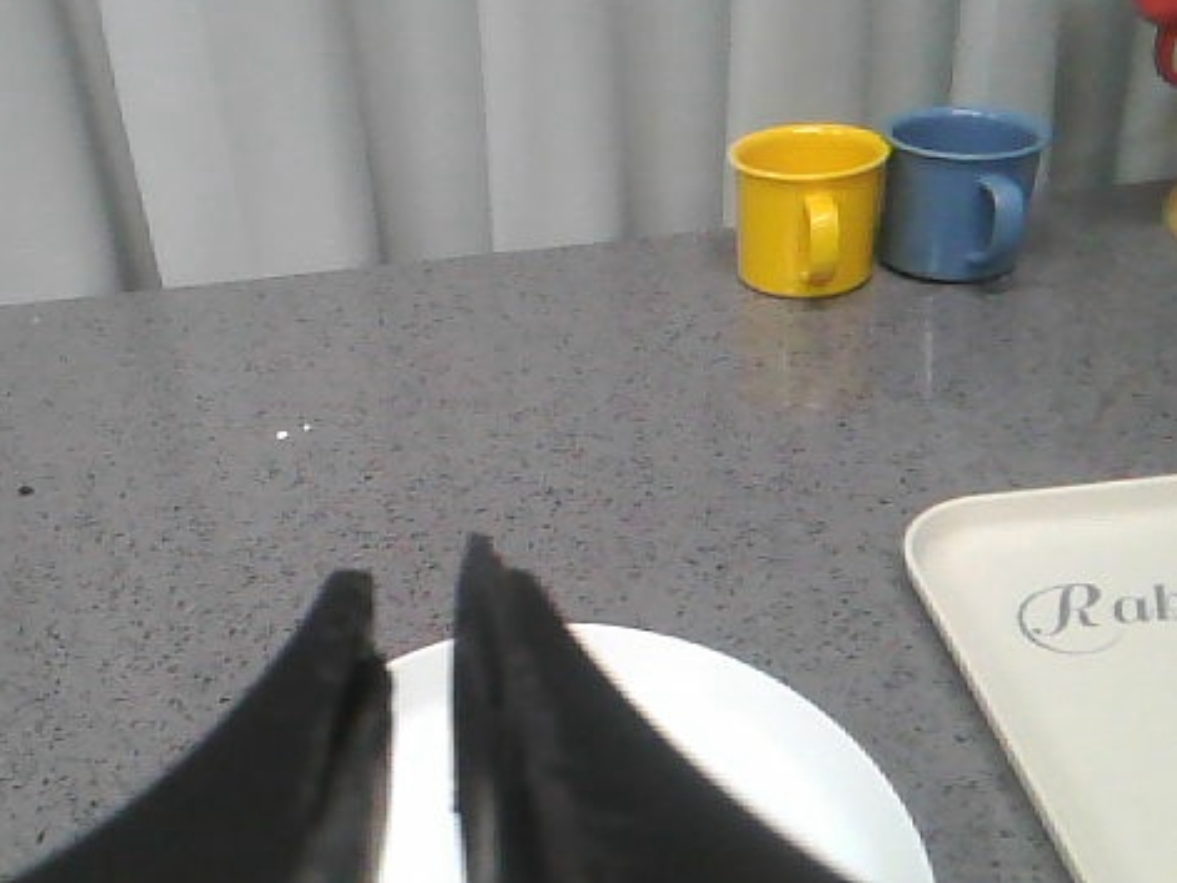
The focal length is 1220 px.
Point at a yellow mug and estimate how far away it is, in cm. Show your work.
Pixel: (809, 175)
Opposite edges: (739, 210), (879, 210)
Apparent size = 879 - 739 = 140 px
Physical size ≈ 6.6 cm
Distance from the camera = focal length · physical size / apparent size = 1220 · 6.6 / 140 = 57.5 cm
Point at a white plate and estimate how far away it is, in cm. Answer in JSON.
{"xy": [764, 742], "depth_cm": 35.4}
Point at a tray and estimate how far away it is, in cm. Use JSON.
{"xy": [1078, 599], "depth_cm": 40.1}
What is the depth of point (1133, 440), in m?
0.482
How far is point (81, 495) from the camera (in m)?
0.536
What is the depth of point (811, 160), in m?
0.641
